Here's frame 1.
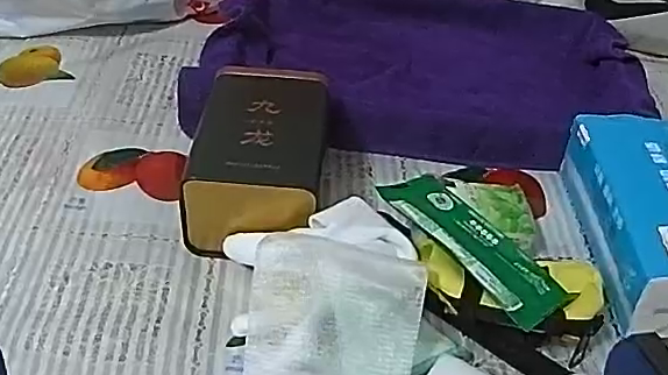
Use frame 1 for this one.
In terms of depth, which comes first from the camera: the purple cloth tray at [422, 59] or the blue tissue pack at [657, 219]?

the blue tissue pack

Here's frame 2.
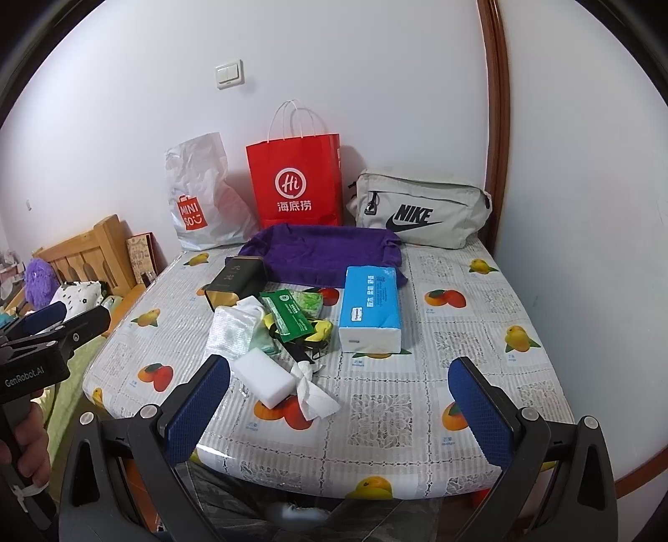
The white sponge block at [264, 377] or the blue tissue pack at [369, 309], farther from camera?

the blue tissue pack

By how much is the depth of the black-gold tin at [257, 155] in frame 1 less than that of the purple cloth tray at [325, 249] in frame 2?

22.3 cm

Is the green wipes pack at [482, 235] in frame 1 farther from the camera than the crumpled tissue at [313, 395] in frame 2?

yes

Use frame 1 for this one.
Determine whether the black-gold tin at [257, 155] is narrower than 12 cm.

yes

